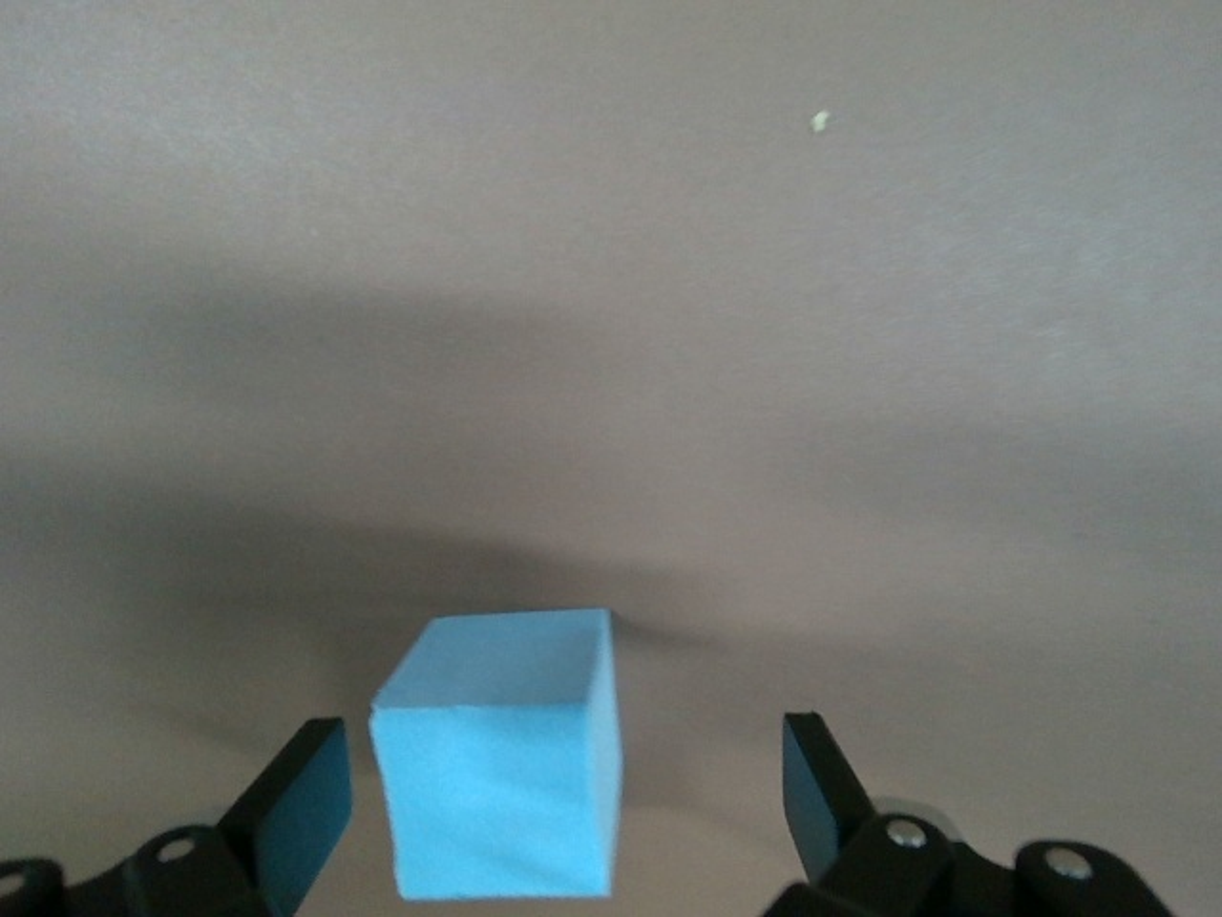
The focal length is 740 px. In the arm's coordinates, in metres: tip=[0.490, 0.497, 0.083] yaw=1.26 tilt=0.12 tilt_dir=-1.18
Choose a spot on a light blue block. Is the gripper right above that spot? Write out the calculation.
Light blue block: pixel (493, 726)
Going straight down, the gripper lands at: (604, 590)
Gap right in the image ≈ -0.023 m
Gap up in the image ≈ -0.014 m
Image right, in the arm's axes = (cos(yaw), sin(yaw)) = (cos(1.26), sin(1.26)) = (0.306, 0.952)
Image up, in the arm's axes = (-sin(yaw), cos(yaw)) = (-0.952, 0.306)
Move = gap right × image right + gap up × image up = -0.023 × (0.306, 0.952) + (-0.014) × (-0.952, 0.306) = (0.006, -0.026) m
New position = tip + move = (0.490, 0.497) + (0.006, -0.026) = (0.496, 0.471) m
Distance to move = √(0.006² + (-0.026)²) = 0.027 m
Lined up (within 0.02 m)? 0.027 ≥ 0.02, so no
